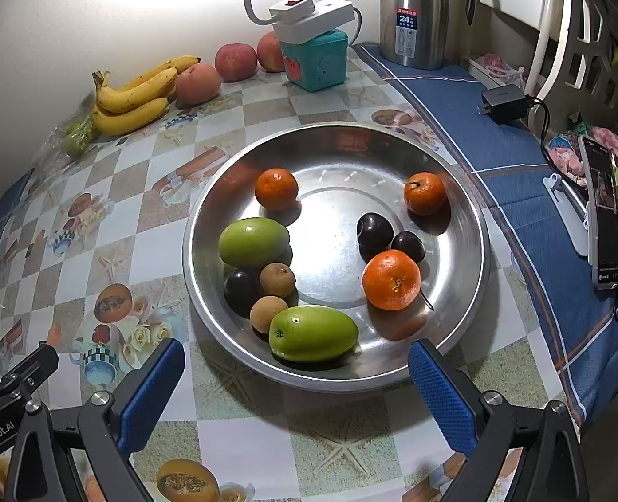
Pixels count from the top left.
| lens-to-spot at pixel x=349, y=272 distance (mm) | 207 |
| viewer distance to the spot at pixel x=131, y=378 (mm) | 68 |
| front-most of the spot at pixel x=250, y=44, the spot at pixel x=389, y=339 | spot at pixel x=389, y=339 |
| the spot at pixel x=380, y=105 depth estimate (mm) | 315 |
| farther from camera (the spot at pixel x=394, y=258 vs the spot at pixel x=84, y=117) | spot at pixel x=84, y=117 |
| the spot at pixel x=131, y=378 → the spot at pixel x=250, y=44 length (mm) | 548 |
